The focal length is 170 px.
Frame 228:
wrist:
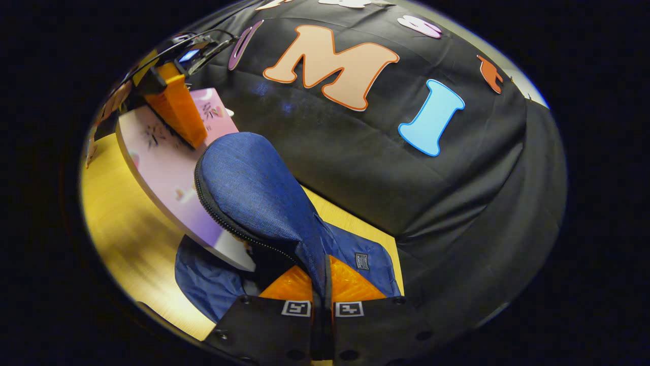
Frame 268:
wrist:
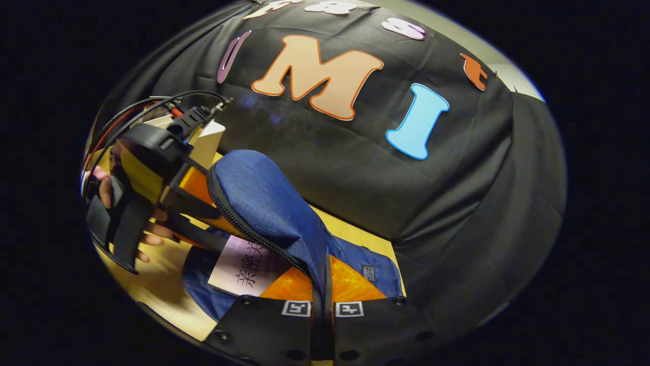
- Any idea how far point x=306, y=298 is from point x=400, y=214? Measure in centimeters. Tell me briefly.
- The 3D distance between point x=306, y=298 and point x=400, y=214 comes to 54.6 centimetres.
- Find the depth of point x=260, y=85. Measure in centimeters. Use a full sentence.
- From where the picture was taken, point x=260, y=85 is about 42.7 centimetres away.
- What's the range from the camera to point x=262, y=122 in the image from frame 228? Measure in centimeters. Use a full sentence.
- The distance from the camera to point x=262, y=122 in the image from frame 228 is 52.4 centimetres.
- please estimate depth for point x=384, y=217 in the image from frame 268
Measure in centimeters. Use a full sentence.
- Relative to the camera, point x=384, y=217 in the image from frame 268 sits at a depth of 55.4 centimetres.
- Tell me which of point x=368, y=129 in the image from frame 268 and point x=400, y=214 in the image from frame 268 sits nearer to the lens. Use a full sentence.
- When point x=368, y=129 in the image from frame 268 and point x=400, y=214 in the image from frame 268 are compared by distance to the camera, the closer is point x=368, y=129 in the image from frame 268.
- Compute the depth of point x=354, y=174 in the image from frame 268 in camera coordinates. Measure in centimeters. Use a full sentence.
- Measured from the camera, point x=354, y=174 in the image from frame 268 is 52.1 centimetres away.
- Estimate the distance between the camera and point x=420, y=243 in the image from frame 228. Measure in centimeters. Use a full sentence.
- Relative to the camera, point x=420, y=243 in the image from frame 228 sits at a depth of 56.9 centimetres.
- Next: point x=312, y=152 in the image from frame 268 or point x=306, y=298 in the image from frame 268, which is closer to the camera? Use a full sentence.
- Between point x=312, y=152 in the image from frame 268 and point x=306, y=298 in the image from frame 268, the one more in the foreground is point x=306, y=298 in the image from frame 268.
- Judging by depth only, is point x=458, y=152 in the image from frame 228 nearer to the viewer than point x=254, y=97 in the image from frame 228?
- yes
